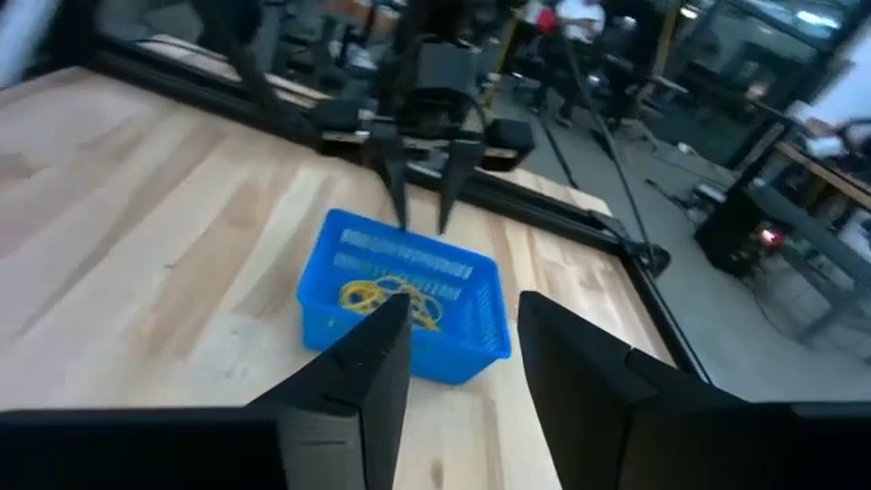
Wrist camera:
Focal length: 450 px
> For a straight-on approach to the blue tray located at (447,357), what lateral and vertical repositioning does the gripper need first (cm)? Just the number. Positive means left and down.
0.1, 12.9
> Give the along-axis distance from the fingertip plane to the blue tray located at (447,357). (Unit: cm) Just the number.
16.8
